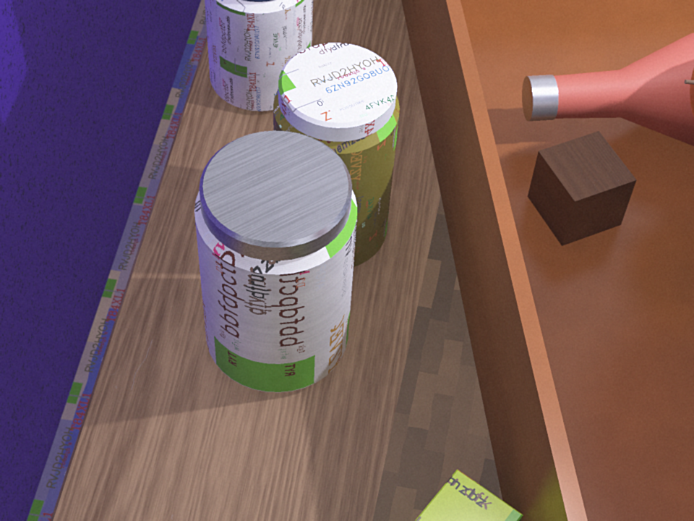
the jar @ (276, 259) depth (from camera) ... 63 centimeters.
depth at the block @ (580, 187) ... 77 centimeters.
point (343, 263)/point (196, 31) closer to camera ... Point (343, 263).
